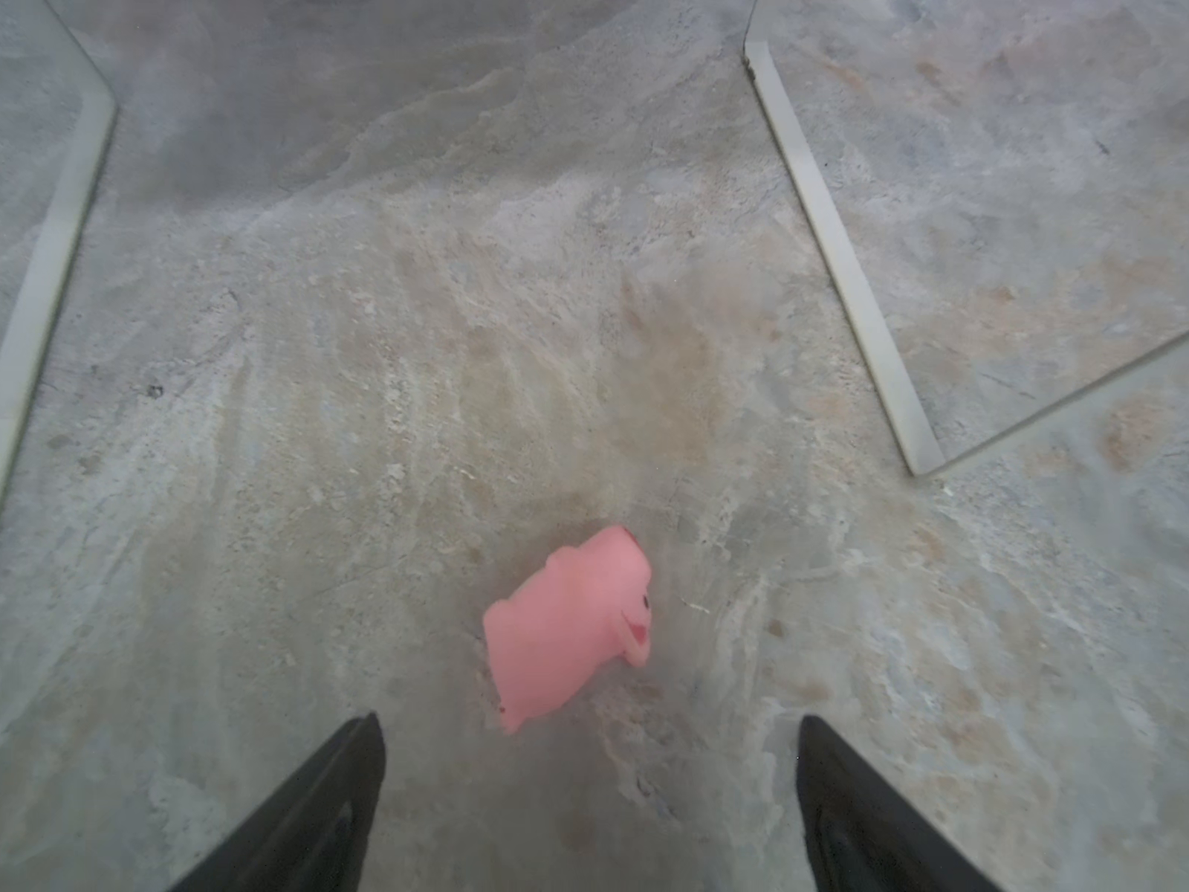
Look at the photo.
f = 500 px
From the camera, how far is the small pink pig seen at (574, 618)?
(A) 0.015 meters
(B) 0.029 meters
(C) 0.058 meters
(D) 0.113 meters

D

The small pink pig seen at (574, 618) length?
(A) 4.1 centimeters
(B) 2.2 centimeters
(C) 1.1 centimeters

A

